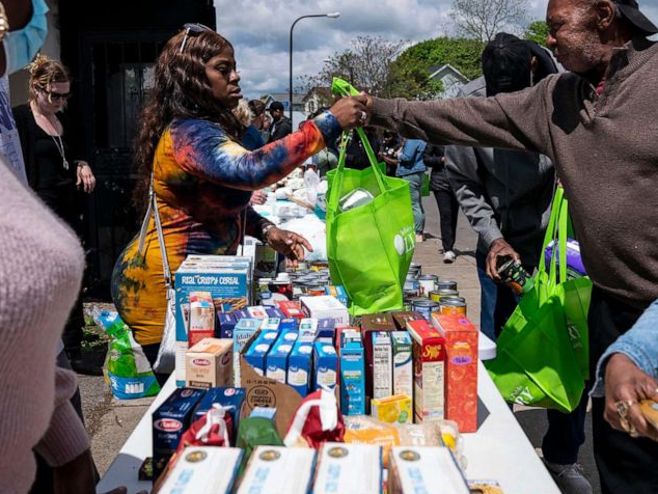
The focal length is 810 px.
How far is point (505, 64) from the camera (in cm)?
235.5
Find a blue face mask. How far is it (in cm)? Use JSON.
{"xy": [29, 32], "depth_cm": 101.2}
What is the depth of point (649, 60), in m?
1.588
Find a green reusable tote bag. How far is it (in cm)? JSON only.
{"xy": [368, 230], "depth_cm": 181.0}
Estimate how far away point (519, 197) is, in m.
2.519
